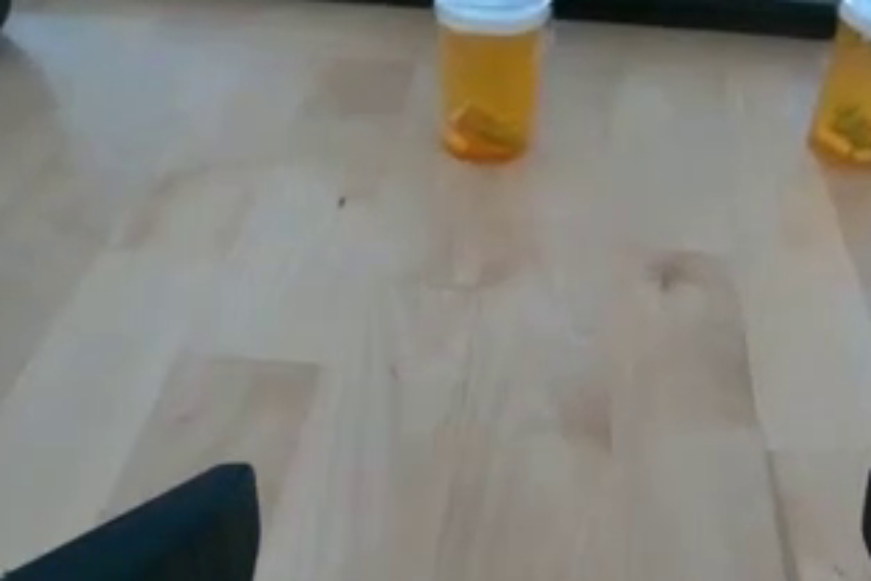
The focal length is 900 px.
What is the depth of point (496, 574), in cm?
24.0
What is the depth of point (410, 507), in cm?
25.4
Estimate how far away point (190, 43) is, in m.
0.455
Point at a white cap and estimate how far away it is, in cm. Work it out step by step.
Location: (493, 4)
Opposite edges: (435, 4), (549, 4)
Size in the image = 549 - 435 = 114 px
True size ≈ 4.4 cm
Depth = focal length · true size / size in the image = 900 · 4.4 / 114 = 34.7 cm
